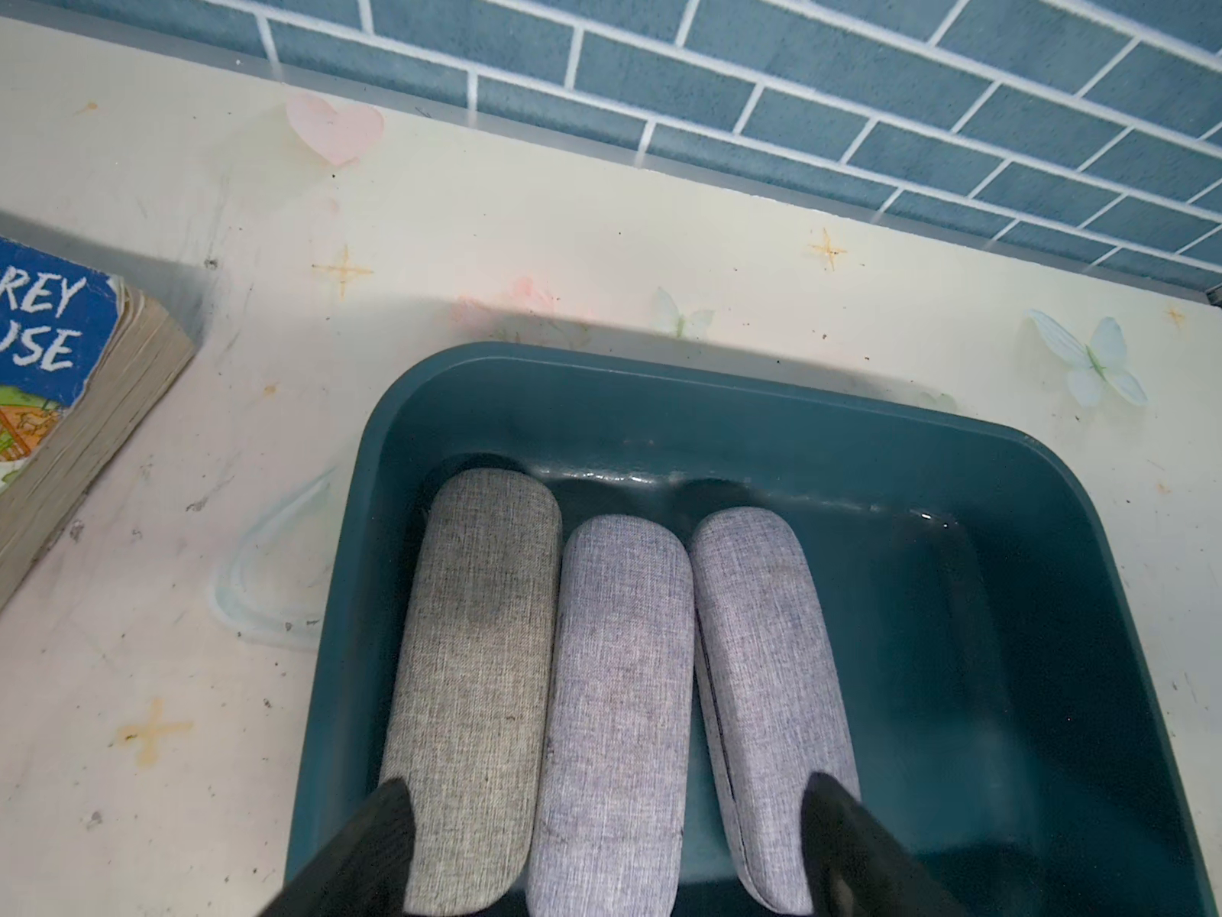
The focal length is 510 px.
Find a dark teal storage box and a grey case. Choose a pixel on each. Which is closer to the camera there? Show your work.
Dark teal storage box: pixel (1017, 775), depth ≈ 26.8 cm
Grey case: pixel (778, 737), depth ≈ 21.2 cm
Comparison: 21.2 < 26.8
Answer: grey case
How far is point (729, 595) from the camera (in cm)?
22.6
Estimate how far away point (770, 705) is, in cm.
21.4
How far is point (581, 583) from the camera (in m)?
0.215
